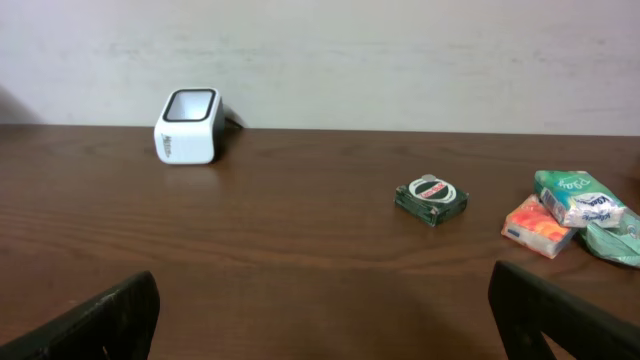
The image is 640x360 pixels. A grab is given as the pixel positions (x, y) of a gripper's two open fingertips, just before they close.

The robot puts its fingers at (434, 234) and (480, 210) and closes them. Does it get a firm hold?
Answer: No

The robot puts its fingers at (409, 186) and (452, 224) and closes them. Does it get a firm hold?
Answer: Yes

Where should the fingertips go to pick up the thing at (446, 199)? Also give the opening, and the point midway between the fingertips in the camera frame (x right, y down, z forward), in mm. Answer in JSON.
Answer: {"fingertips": [[423, 225], [471, 205]], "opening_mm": 80, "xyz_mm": [156, 44, 384]}

